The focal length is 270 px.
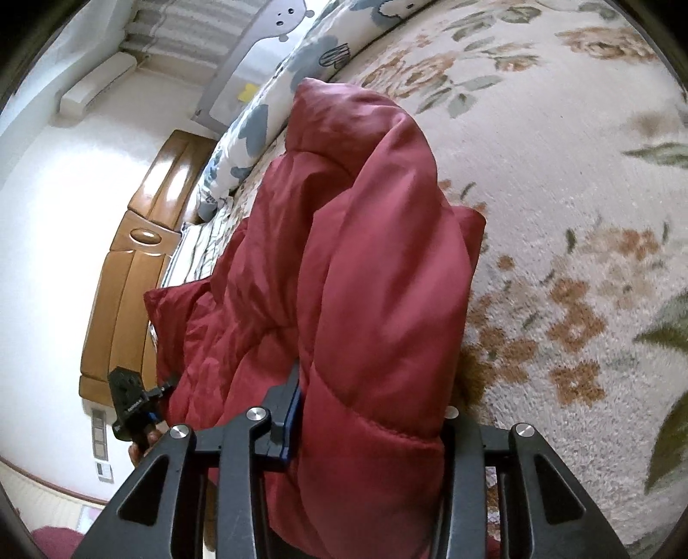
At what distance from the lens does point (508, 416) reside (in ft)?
0.39

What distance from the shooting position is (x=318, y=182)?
11.3 cm

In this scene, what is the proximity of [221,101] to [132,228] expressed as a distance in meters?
0.99

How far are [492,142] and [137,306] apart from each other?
141.3 cm

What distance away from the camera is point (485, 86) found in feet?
0.64

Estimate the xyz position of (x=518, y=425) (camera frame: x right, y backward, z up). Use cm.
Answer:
(5.6, -6.6, -4.3)

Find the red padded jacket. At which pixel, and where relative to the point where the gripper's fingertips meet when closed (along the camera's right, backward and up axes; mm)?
(344, 267), offset (-3, 51, 45)

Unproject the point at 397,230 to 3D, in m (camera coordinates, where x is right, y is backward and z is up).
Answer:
(0.014, -0.076, 0.019)

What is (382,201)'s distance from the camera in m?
0.08

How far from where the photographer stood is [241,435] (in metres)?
0.07

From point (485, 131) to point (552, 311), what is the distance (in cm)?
17.7

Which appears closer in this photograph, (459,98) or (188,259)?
(459,98)

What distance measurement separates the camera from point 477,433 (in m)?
0.07

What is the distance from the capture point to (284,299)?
130 mm

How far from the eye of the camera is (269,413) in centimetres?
7.8

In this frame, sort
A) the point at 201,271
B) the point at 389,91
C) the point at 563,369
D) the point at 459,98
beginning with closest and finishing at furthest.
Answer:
the point at 563,369
the point at 459,98
the point at 389,91
the point at 201,271

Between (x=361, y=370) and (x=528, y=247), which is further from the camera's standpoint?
(x=528, y=247)
